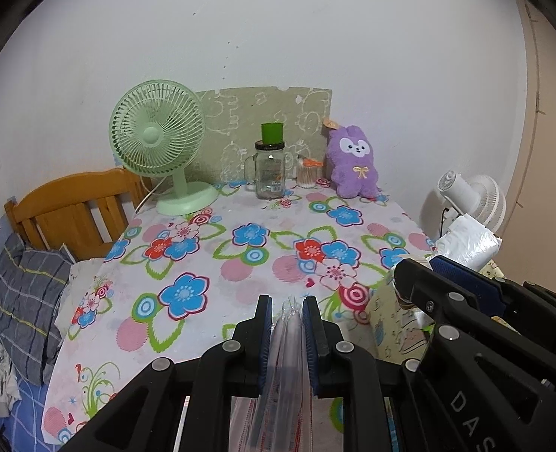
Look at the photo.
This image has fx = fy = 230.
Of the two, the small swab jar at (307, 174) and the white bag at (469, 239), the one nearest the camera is the white bag.
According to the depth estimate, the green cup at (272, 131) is 504mm from the camera.
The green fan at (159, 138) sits 388mm from the camera.
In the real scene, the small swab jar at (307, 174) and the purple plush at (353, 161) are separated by 133mm, point to point.
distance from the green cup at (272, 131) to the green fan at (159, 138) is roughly 251mm
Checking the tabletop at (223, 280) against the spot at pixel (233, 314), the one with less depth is the spot at pixel (233, 314).
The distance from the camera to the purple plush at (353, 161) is 570mm.
